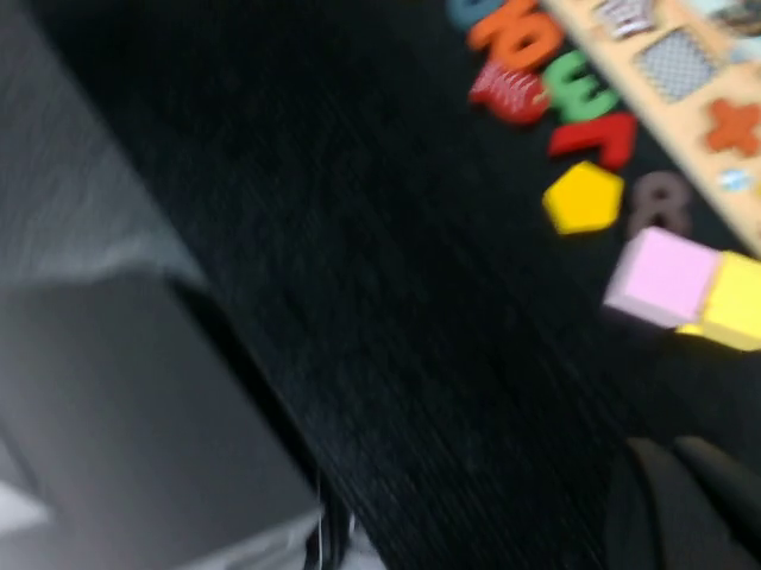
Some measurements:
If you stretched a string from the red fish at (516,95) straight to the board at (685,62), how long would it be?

~8.9 cm.

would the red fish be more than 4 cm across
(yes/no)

No.

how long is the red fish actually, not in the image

~4.1 cm.

